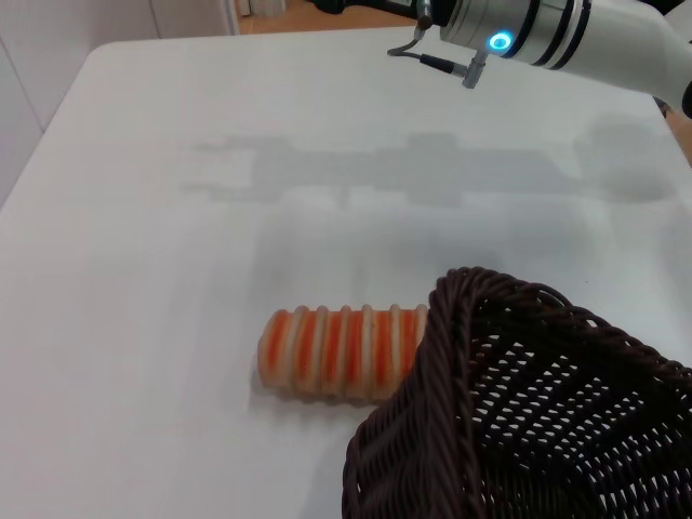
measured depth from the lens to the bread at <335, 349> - 450 mm.
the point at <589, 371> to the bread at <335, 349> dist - 162 mm.
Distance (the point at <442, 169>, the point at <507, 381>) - 291 mm.
